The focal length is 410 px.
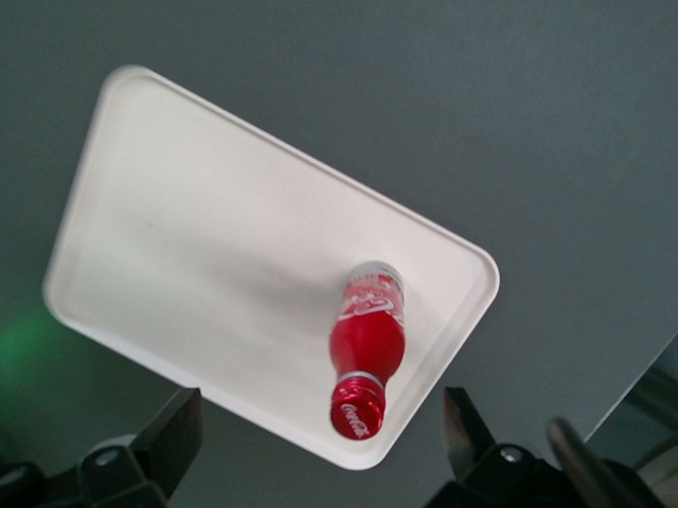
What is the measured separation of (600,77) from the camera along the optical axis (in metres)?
0.31

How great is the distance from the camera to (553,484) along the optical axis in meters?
0.09

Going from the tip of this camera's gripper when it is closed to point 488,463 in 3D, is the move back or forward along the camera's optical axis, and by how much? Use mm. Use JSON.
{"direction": "back", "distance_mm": 64}

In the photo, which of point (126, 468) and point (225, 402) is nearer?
point (126, 468)

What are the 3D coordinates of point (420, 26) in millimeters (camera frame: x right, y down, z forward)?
(59, -175, 311)

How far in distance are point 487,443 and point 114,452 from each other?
0.09 metres

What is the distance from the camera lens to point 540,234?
344mm

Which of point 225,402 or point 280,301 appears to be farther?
point 225,402

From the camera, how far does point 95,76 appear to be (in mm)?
344

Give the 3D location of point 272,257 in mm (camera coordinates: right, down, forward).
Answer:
(-64, 3, 370)

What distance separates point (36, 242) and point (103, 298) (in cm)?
8.3

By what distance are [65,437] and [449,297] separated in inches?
17.41

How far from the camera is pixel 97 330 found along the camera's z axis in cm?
40.6

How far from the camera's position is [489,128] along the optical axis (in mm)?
326

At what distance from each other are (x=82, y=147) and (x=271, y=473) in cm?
36.9

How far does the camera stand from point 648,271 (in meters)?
0.34

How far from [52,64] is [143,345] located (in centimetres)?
26.5

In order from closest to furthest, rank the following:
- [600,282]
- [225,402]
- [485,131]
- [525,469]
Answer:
1. [525,469]
2. [485,131]
3. [600,282]
4. [225,402]

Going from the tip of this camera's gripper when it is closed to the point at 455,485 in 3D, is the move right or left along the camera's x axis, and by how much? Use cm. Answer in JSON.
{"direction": "right", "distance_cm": 3.2}

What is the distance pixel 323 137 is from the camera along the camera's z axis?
1.116ft

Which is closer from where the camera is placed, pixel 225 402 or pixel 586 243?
pixel 586 243

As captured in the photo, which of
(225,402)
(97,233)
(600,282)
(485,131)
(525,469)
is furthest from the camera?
(225,402)

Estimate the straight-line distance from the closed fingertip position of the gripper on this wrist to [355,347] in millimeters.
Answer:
79

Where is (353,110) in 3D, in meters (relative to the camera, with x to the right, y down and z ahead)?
(0.008, -0.118, 0.333)

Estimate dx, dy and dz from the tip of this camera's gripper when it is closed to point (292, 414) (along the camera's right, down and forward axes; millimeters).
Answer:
(-41, 107, 252)

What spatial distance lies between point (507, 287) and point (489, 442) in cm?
27.8

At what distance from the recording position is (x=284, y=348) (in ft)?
1.28
